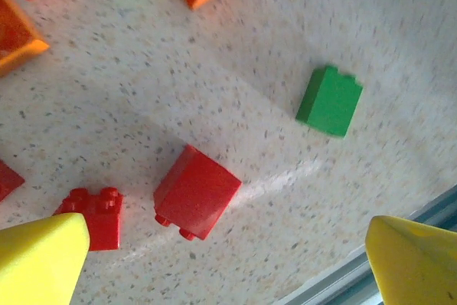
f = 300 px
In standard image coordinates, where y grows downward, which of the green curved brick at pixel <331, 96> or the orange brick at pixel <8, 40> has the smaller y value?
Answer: The orange brick
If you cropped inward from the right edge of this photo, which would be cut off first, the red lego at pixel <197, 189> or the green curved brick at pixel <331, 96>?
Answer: The green curved brick
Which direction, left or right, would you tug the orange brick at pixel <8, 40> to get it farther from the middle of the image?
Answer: Left
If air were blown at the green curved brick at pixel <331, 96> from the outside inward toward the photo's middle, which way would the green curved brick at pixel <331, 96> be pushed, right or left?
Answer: Left
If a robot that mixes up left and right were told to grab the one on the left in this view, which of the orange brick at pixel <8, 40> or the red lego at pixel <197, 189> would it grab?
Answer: The red lego
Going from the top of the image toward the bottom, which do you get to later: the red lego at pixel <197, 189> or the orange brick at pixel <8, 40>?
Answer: The red lego
